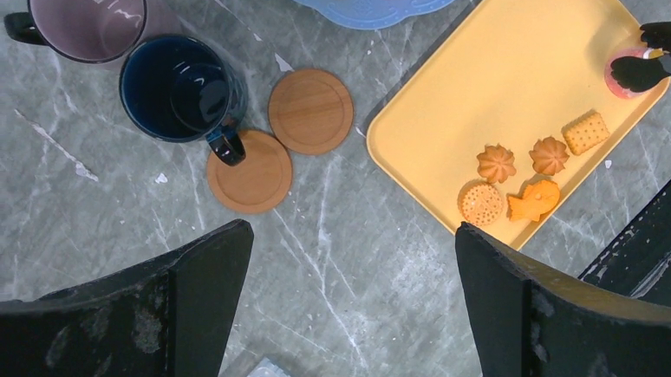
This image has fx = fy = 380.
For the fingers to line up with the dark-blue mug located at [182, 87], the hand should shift 0.184 m left.
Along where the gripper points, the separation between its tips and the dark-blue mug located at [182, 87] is 0.233 m.
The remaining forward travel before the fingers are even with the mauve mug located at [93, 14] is 0.254 m.
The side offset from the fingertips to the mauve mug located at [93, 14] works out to 0.249 m left.
